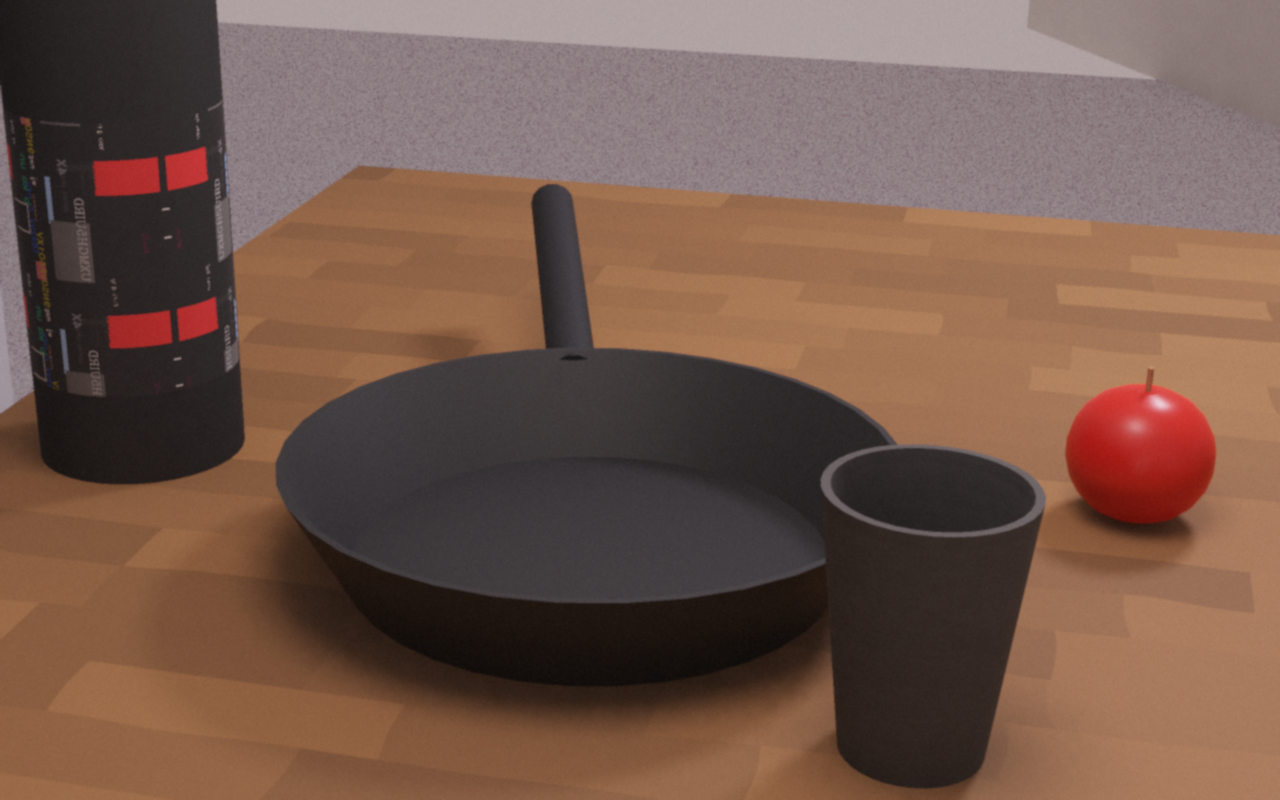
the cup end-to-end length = 0.108 m.
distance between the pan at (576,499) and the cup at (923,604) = 0.246 m.
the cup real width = 0.058 m.
